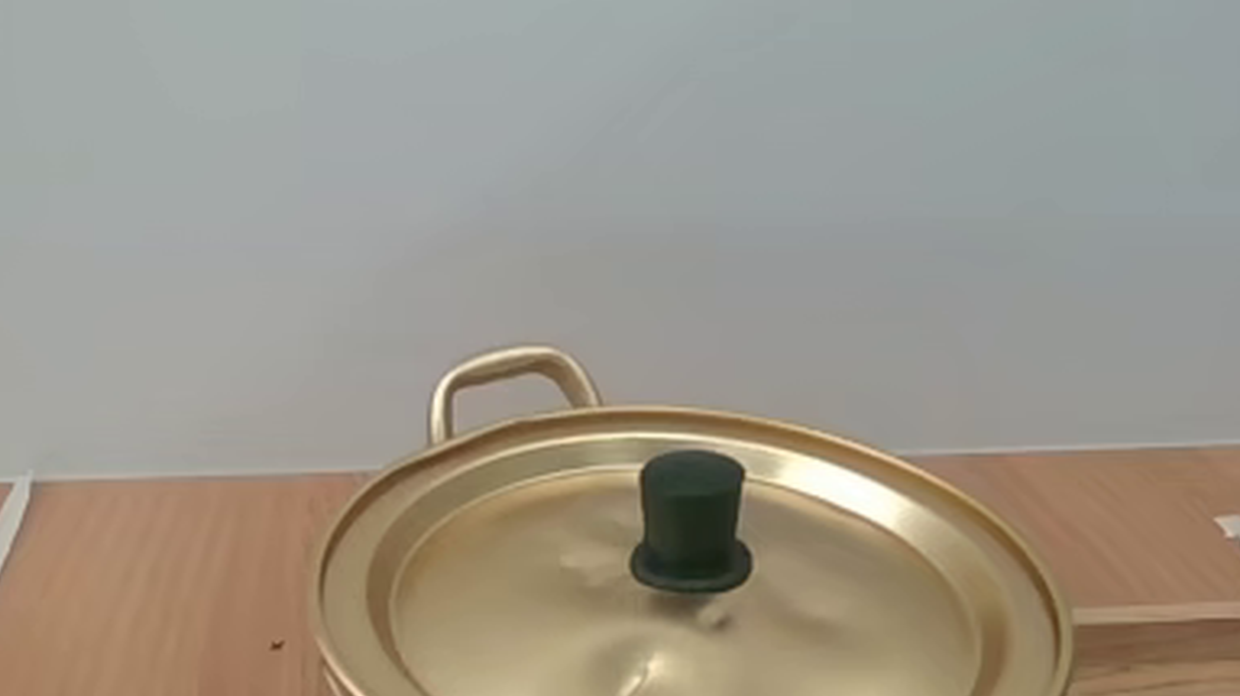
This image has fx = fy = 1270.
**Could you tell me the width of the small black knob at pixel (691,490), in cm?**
2.0 cm

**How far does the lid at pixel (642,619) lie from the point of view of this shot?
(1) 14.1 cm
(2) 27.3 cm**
(2)

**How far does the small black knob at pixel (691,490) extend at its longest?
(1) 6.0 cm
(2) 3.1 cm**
(2)

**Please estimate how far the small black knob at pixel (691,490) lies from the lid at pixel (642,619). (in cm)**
3.0 cm

